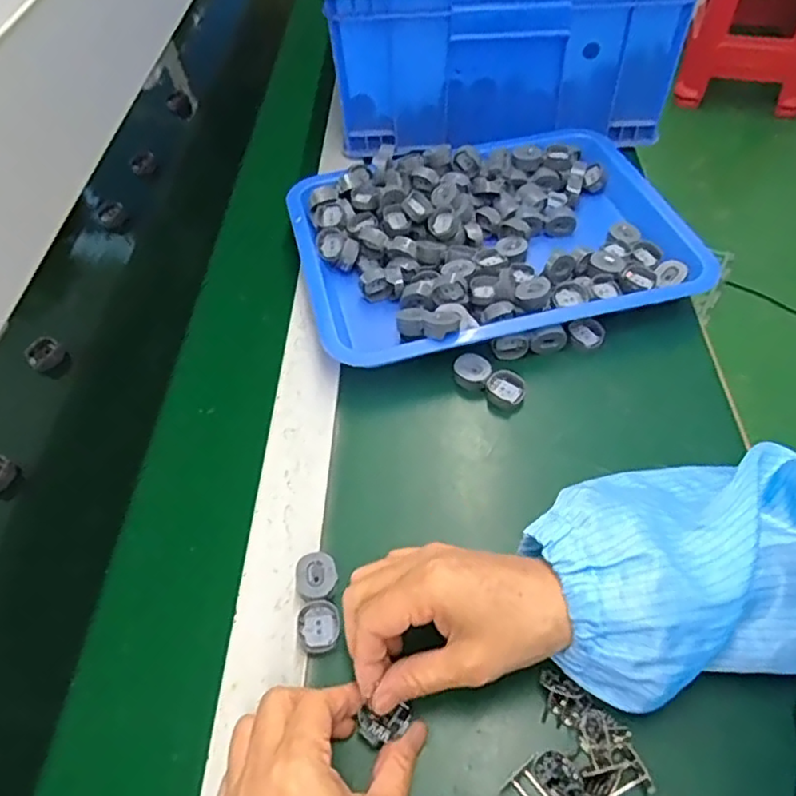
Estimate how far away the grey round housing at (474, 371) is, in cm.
49.0
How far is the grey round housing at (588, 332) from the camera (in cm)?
51.2
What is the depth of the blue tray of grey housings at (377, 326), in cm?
56.9
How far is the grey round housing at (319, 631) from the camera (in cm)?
37.8
